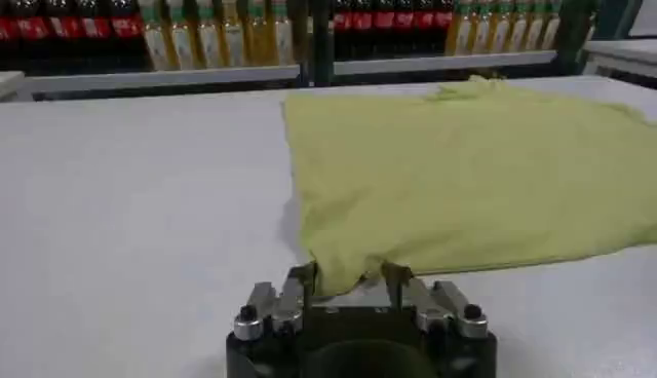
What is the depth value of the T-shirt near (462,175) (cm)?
Depth: 34.9 cm.
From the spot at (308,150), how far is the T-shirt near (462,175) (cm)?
It comes to 16.9 cm.
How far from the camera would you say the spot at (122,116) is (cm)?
Around 48.2 cm.
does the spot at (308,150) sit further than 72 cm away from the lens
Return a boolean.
false
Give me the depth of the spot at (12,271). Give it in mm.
229 mm, roughly.
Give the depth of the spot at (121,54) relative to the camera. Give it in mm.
About 951 mm from the camera.
